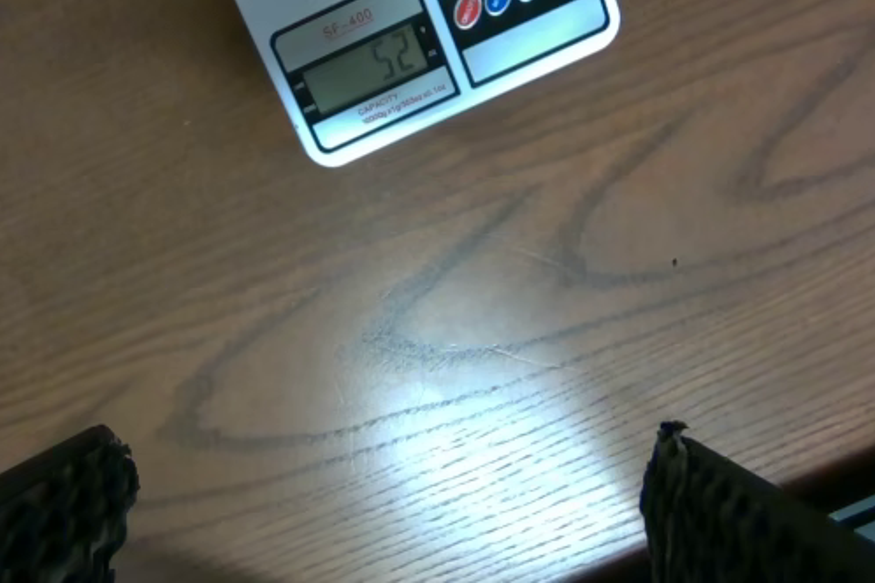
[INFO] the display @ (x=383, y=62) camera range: 25 centimeters
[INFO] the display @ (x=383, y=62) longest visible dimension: 5 centimeters
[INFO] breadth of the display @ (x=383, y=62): 2 centimeters
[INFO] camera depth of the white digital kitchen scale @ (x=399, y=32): 25 centimeters
